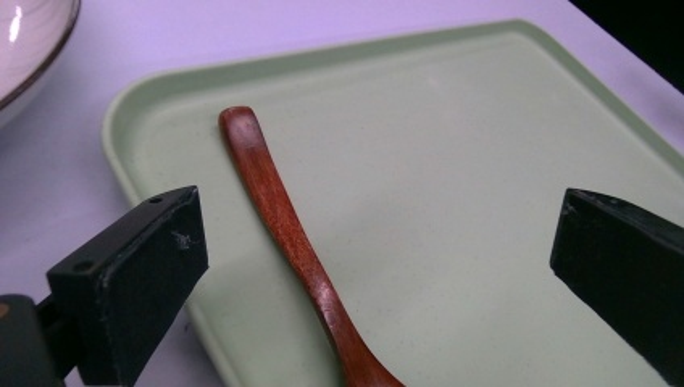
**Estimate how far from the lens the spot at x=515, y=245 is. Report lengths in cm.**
Roughly 17.9 cm.

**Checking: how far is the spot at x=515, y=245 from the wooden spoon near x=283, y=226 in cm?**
Roughly 12.2 cm.

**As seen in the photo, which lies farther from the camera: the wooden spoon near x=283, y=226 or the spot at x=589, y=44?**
The spot at x=589, y=44.

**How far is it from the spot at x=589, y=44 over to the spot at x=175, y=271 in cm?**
Roughly 50.3 cm.

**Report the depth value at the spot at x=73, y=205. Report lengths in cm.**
Roughly 11.6 cm.

